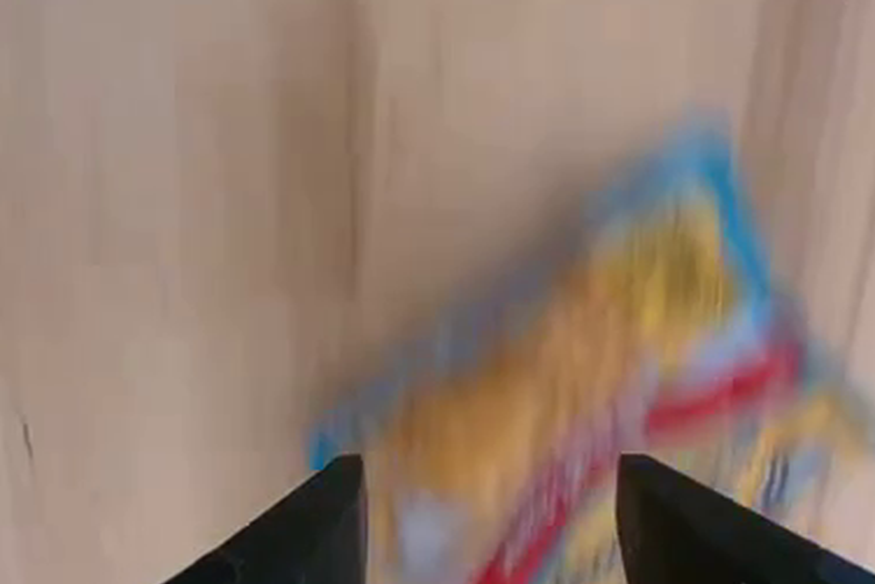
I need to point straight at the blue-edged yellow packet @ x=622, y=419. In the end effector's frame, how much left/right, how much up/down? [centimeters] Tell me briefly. It's 4.7 centimeters to the right and 4.3 centimeters down.
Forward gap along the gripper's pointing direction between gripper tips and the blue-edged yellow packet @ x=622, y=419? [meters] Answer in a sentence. Depth-wise, along the approach, the blue-edged yellow packet @ x=622, y=419 lies in front of the fingers by 0.111 meters.
